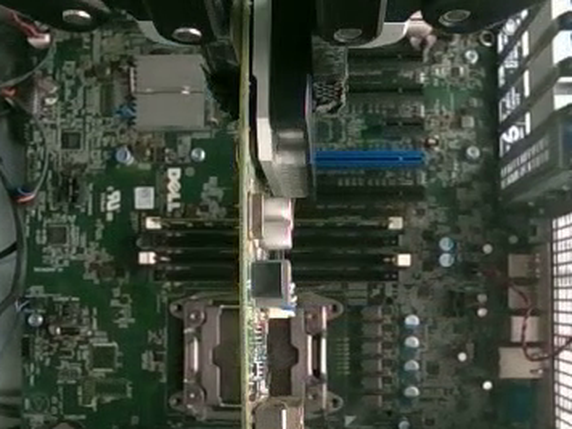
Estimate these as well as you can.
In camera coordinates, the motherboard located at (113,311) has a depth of 382mm.
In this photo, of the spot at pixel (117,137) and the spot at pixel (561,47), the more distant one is the spot at pixel (117,137).
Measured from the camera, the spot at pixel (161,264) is 377mm away.
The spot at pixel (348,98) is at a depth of 386mm.
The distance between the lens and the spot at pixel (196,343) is 371mm.
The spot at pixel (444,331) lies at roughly 366mm from the camera.
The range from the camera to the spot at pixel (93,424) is 373mm.
